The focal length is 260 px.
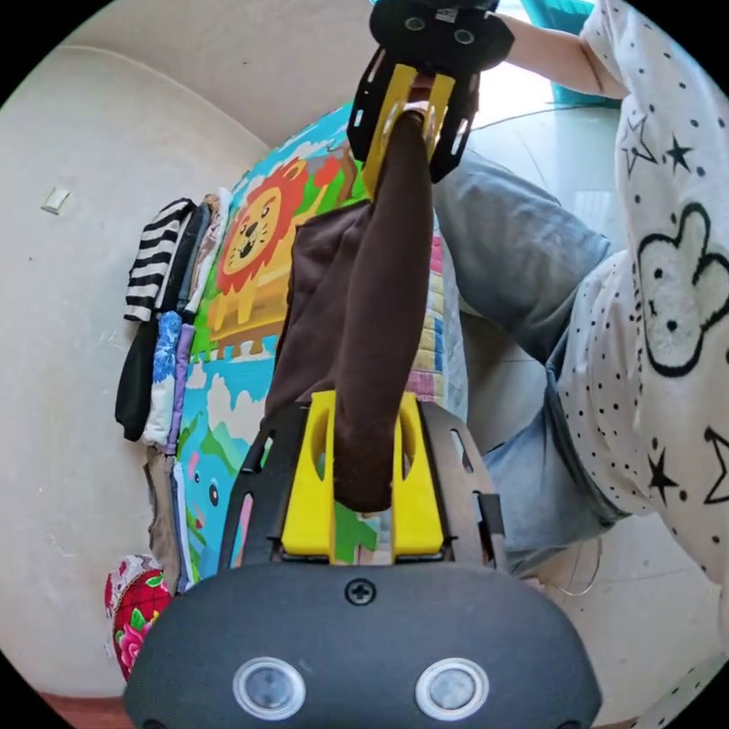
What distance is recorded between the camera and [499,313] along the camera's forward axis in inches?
20.07

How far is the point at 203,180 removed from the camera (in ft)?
3.423

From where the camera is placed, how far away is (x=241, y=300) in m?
0.560

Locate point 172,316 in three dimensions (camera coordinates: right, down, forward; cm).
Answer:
(-56.4, -15.2, 63.6)

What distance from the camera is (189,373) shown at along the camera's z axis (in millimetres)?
673

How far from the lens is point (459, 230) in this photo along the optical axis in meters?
0.438

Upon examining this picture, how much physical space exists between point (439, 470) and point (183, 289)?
90.9 centimetres

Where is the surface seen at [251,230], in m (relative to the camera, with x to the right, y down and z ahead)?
(-0.307, -0.369, 0.622)

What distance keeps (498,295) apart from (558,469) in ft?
1.141

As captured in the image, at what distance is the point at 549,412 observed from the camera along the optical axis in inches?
13.11

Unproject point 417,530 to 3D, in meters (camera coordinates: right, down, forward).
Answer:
(0.014, 0.044, 0.060)

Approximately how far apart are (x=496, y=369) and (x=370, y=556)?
30.84 inches

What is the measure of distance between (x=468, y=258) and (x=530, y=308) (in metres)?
0.155

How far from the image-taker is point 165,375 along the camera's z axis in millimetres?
612

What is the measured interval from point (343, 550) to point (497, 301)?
530 millimetres

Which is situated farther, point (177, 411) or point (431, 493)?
point (177, 411)

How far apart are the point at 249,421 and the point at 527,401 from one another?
833mm

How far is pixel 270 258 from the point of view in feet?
1.705

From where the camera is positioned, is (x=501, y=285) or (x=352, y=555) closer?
(x=352, y=555)

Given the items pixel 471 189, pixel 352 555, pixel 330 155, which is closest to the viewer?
pixel 352 555

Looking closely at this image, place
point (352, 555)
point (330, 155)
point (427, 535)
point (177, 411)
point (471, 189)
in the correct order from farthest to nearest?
1. point (177, 411)
2. point (330, 155)
3. point (471, 189)
4. point (352, 555)
5. point (427, 535)

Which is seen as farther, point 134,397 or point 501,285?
point 134,397

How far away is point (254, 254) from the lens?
571 mm
